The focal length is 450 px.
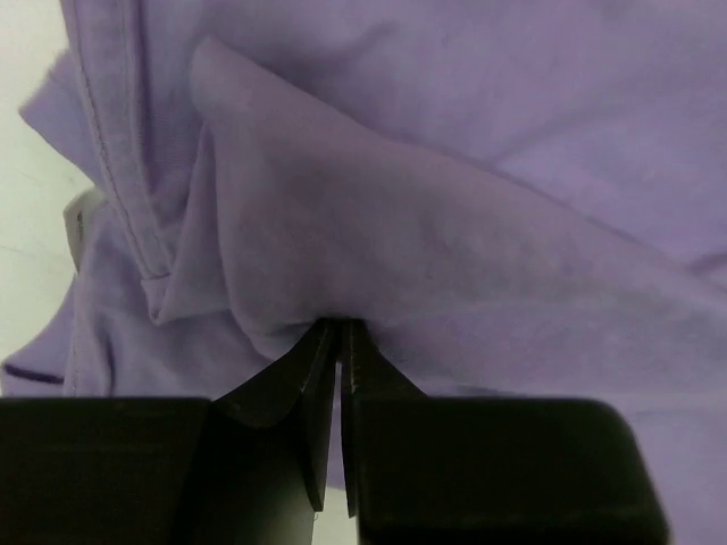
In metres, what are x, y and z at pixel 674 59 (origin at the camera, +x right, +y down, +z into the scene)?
(0.074, -0.050, 0.102)

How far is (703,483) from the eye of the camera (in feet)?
0.588

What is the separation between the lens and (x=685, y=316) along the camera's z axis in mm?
125

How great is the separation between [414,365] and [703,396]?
0.324ft

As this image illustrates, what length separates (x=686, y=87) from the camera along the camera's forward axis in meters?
0.105

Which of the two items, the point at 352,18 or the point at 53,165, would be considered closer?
the point at 352,18

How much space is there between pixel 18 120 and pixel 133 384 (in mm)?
88

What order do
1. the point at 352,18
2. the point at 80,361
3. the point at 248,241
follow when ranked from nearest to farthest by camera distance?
the point at 352,18, the point at 248,241, the point at 80,361

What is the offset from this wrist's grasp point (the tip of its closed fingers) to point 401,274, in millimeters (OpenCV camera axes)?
(18, -17, -26)

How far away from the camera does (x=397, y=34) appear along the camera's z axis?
0.331 ft

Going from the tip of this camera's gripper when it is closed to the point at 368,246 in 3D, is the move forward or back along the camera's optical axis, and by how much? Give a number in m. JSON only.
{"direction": "back", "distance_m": 0.030}

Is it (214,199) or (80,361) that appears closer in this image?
(214,199)

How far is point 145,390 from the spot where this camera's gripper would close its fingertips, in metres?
0.072

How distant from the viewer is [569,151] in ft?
0.368

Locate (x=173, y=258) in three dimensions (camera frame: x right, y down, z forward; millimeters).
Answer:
(-52, -5, 128)

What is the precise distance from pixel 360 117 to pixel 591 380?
0.109m

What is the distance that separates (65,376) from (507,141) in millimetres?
165

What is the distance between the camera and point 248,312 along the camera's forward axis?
0.131 meters

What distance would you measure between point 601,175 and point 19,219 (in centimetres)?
16.8

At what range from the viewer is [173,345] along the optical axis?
148 mm

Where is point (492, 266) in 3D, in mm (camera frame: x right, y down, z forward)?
(37, -3, 119)

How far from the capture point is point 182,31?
0.326 feet

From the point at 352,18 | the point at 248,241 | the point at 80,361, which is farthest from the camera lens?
the point at 80,361

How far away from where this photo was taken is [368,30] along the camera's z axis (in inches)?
3.93

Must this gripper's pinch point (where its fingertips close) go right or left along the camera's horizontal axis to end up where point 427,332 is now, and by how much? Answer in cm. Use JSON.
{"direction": "right", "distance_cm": 2.8}

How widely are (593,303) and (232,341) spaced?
0.111 meters

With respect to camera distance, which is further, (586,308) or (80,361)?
(80,361)
